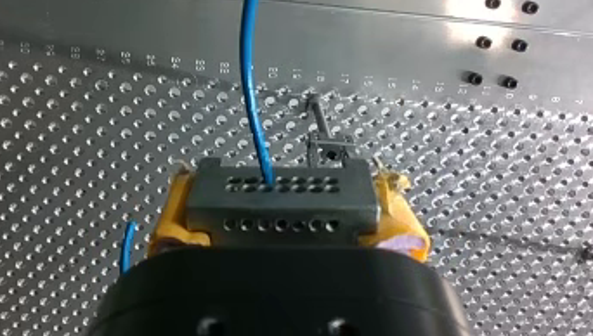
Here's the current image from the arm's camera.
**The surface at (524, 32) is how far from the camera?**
About 42.5 centimeters from the camera.

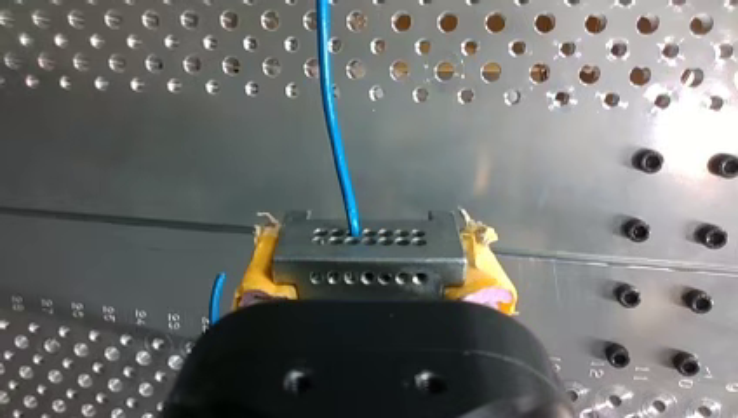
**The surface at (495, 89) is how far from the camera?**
About 22.9 centimeters from the camera.

